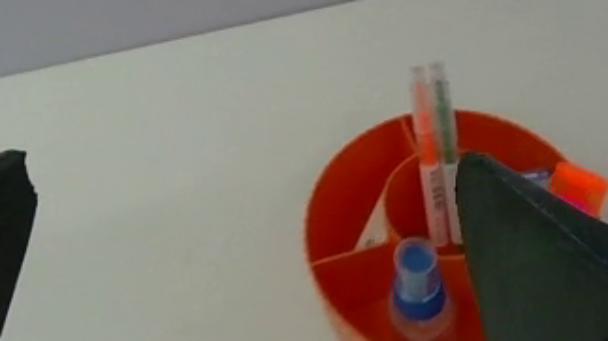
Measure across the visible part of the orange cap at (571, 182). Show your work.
True span ≈ 2.8 cm
Edges: (552, 173), (605, 200)
Span in the image = √((605 - 552)² + (200 - 173)²) = 59 px
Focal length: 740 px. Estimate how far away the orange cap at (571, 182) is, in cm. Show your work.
Distance = focal length × true span / span in the image = 740 × 2.8 / 59 = 35.1 cm
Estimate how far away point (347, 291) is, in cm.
38.6
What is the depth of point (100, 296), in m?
0.496
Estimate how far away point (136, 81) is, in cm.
62.2
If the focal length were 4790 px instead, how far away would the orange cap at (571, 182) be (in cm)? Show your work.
Distance = focal length × true span / span in the image = 4790 × 2.8 / 59 = 227.3 cm
